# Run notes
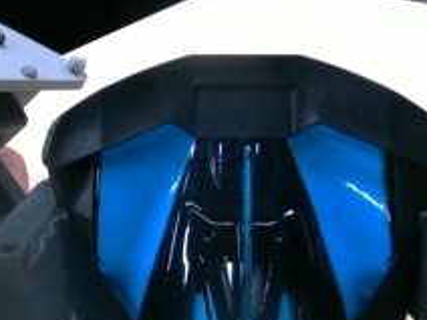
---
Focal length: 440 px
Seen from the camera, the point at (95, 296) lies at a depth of 7.1 centimetres.
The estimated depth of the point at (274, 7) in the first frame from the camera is 51.1 centimetres.
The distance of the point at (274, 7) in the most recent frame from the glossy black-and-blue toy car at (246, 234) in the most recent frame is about 48.1 centimetres.
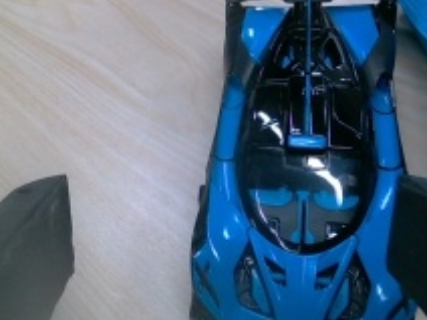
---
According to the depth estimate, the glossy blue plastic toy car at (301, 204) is 13.6 centimetres from the camera.
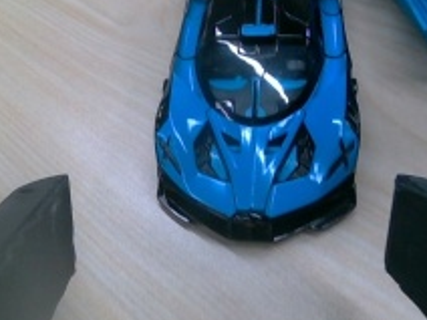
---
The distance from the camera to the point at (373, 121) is 16.8 centimetres.
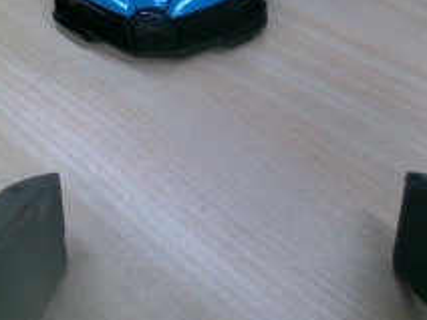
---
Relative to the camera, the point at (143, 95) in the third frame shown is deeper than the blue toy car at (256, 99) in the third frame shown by 4.0 centimetres.
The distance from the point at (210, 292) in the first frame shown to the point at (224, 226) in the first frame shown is 1.1 centimetres.
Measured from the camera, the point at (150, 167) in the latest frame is 11.5 centimetres away.
